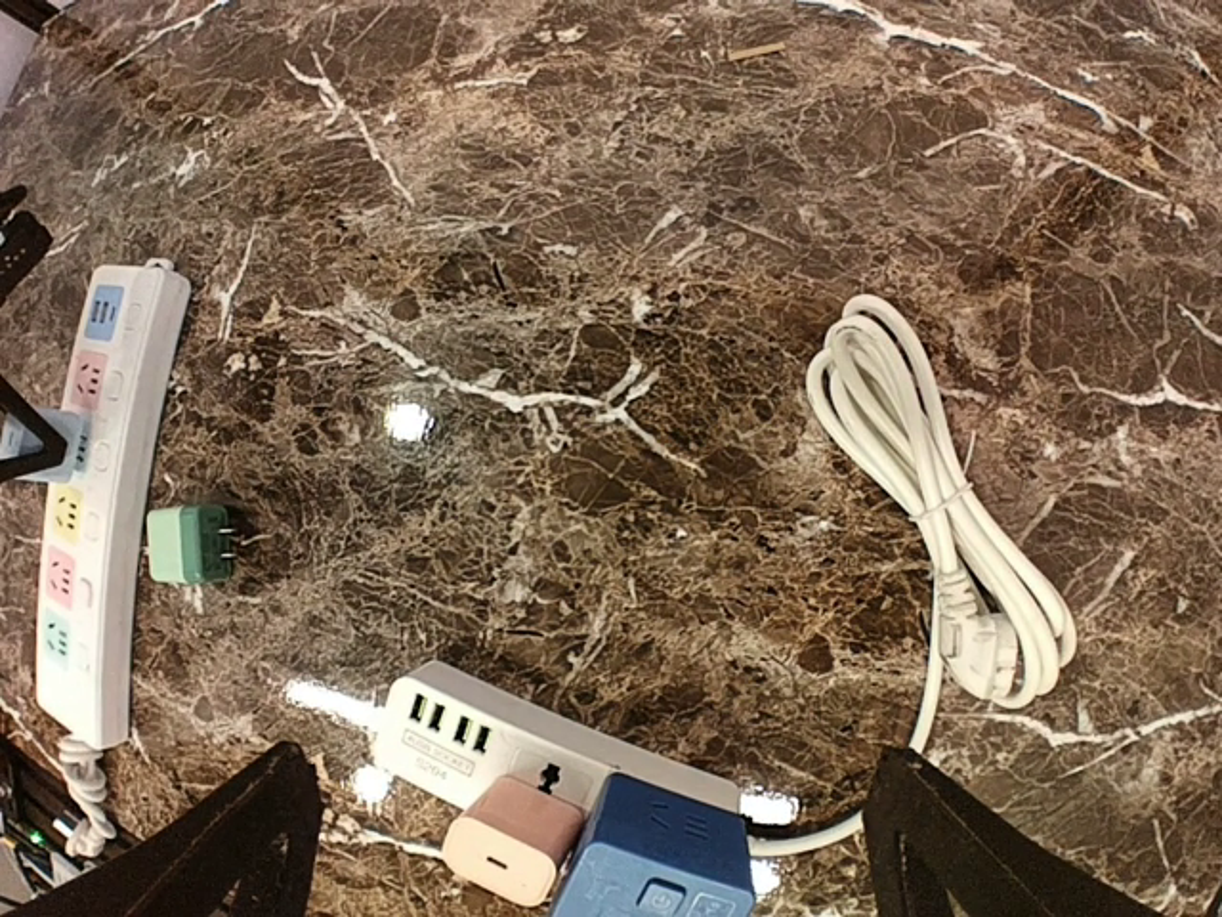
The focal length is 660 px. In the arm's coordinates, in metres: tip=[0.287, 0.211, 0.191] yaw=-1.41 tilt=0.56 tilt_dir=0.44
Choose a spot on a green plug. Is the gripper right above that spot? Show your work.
Green plug: at (188, 535)
Spot straight below the gripper: (671, 620)
Gap right in the image ≈ -0.242 m
Gap up in the image ≈ 0.032 m
Image right, in the arm's axes = (cos(yaw), sin(yaw)) = (cos(-1.41), sin(-1.41)) = (0.160, -0.987)
Image up, in the arm's axes = (-sin(yaw), cos(yaw)) = (0.987, 0.160)
Move = gap right · image right + gap up · image up = -0.242 · (0.160, -0.987) + 0.032 · (0.987, 0.160) = (-0.007, 0.244) m
New position = tip + move = (0.287, 0.211) + (-0.007, 0.244) = (0.280, 0.455) m
Distance to move = √((-0.007)² + 0.244²) = 0.244 m
Lined up (within 0.02 m)? 0.244 ≥ 0.02, so no
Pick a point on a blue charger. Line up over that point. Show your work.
Blue charger: at (659, 854)
Spot straight below the gripper: (671, 620)
Gap right in the image ≈ 0.003 m
Gap up in the image ≈ -0.066 m
Image right, in the arm's axes = (cos(yaw), sin(yaw)) = (cos(-1.41), sin(-1.41)) = (0.160, -0.987)
Image up, in the arm's axes = (-sin(yaw), cos(yaw)) = (0.987, 0.160)
Move = gap right · image right + gap up · image up = 0.003 · (0.160, -0.987) + (-0.066) · (0.987, 0.160) = (-0.065, -0.014) m
New position = tip + move = (0.287, 0.211) + (-0.065, -0.014) = (0.222, 0.197) m
Distance to move = √((-0.065)² + (-0.014)²) = 0.066 m
Already lined up (within 0.02 m)? 0.066 ≥ 0.02, so no
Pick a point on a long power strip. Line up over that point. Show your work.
Long power strip: at (128, 329)
Spot straight below the gripper: (671, 620)
Gap right in the image ≈ -0.301 m
Gap up in the image ≈ 0.148 m
Image right, in the arm's axes = (cos(yaw), sin(yaw)) = (cos(-1.41), sin(-1.41)) = (0.160, -0.987)
Image up, in the arm's axes = (-sin(yaw), cos(yaw)) = (0.987, 0.160)
Move = gap right · image right + gap up · image up = -0.301 · (0.160, -0.987) + 0.148 · (0.987, 0.160) = (0.098, 0.321) m
New position = tip + move = (0.287, 0.211) + (0.098, 0.321) = (0.385, 0.532) m
Distance to move = √(0.098² + 0.321²) = 0.336 m
Already lined up (within 0.02 m)? 0.336 ≥ 0.02, so no
